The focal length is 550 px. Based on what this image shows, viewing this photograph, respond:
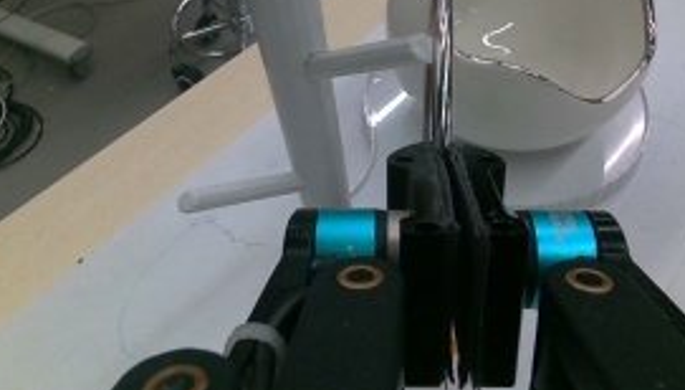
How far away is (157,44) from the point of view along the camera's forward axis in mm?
1496

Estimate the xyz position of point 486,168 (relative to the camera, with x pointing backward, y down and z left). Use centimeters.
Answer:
(-9.8, -0.5, -2.6)

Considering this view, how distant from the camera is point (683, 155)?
29.6 cm

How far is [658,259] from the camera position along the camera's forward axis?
0.854 ft

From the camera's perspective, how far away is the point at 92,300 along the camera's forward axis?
11.09 inches

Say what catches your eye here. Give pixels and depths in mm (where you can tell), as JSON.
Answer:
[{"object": "white egg-shaped bowl", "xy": [539, 13], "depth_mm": 298}, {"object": "metal key ring", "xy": [438, 51]}, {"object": "white peg stand", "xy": [274, 24], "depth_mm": 148}]

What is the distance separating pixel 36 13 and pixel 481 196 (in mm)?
1868

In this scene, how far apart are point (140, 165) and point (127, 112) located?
1083mm

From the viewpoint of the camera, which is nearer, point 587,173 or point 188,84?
point 587,173

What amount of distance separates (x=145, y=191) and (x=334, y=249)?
284mm

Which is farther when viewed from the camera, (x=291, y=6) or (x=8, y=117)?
(x=8, y=117)

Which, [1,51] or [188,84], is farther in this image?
[1,51]

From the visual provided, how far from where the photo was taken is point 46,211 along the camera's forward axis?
1.128 ft

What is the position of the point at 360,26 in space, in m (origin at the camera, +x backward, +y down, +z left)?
(-0.410, -0.127, -0.014)

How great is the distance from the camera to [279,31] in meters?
0.150

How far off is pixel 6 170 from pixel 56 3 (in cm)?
64.8

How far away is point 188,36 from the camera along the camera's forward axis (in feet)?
4.618

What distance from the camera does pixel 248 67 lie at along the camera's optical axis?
40.2cm
